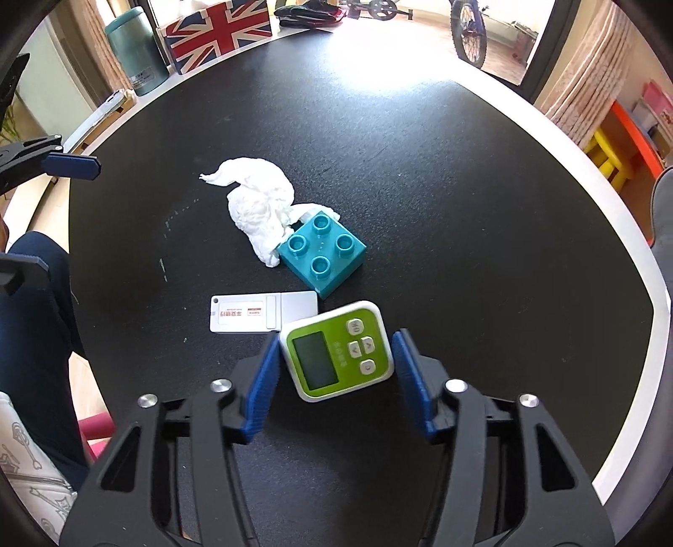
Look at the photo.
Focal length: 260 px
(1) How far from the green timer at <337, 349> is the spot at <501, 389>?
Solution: 97 mm
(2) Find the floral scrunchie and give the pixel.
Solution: Not found
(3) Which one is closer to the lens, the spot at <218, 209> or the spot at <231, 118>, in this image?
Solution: The spot at <218, 209>
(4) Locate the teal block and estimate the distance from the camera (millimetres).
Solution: <322, 252>, 122 mm
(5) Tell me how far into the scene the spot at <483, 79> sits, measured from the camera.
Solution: 227 mm
